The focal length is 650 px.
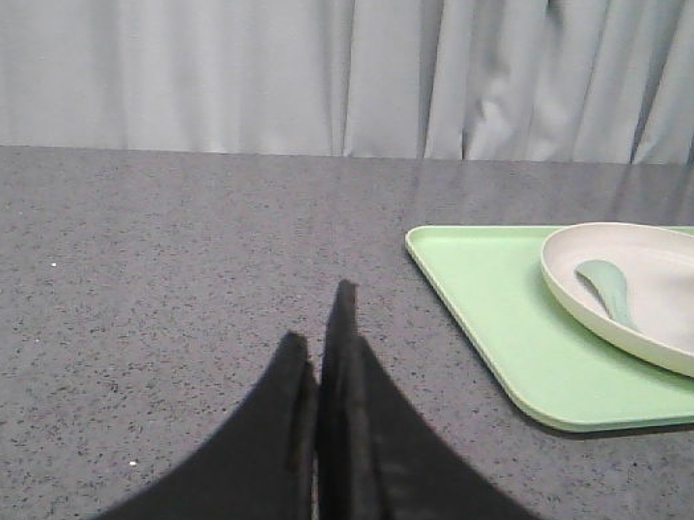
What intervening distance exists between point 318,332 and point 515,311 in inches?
6.24

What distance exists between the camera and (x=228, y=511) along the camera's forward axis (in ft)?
0.21

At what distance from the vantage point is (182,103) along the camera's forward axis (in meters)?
0.74

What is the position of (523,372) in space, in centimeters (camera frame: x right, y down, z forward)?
(11.7, 7.4, 43.7)

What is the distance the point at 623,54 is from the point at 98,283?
2.307ft

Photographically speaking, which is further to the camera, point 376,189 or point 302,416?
point 376,189

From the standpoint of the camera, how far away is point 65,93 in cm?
70.0

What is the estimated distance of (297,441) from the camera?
0.287 ft

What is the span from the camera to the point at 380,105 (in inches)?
30.86

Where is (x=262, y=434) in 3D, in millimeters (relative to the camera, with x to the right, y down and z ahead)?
(-11, 22, 83)

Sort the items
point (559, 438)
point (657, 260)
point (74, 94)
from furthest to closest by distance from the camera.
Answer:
point (74, 94), point (657, 260), point (559, 438)

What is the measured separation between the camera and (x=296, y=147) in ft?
2.60

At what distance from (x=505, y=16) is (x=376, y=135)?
0.683 feet

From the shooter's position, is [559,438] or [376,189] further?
[376,189]

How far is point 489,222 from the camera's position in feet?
2.19

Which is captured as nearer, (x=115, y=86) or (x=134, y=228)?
(x=134, y=228)

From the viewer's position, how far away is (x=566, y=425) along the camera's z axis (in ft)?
1.26

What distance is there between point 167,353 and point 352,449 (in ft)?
1.15

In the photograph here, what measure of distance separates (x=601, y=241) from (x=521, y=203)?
142 mm

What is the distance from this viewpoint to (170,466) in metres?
0.33

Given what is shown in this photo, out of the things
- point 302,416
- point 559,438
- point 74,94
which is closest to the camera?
point 302,416

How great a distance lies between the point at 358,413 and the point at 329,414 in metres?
0.02

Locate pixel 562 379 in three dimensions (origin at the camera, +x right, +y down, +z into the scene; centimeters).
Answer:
(14.1, 7.8, 43.5)
